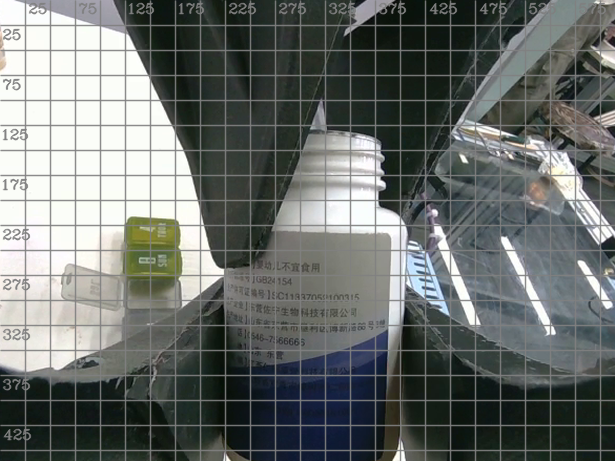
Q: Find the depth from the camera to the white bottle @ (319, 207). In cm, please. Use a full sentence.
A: In camera coordinates, the white bottle @ (319, 207) has a depth of 9.2 centimeters.
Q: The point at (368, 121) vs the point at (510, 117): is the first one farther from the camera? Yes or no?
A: no
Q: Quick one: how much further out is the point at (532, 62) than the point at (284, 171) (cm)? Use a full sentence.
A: The depth gap between the point at (284, 171) and the farther point at (532, 62) is 61.8 centimeters.
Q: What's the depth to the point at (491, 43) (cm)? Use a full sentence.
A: The point at (491, 43) lies at roughly 11.3 centimeters from the camera.
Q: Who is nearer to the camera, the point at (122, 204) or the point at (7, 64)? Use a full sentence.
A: From the camera's viewpoint, the closer of the point at (122, 204) and the point at (7, 64) is the point at (122, 204).
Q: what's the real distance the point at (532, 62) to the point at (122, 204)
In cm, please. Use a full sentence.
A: A string stretched from the point at (532, 62) to the point at (122, 204) would measure 70.1 centimeters.
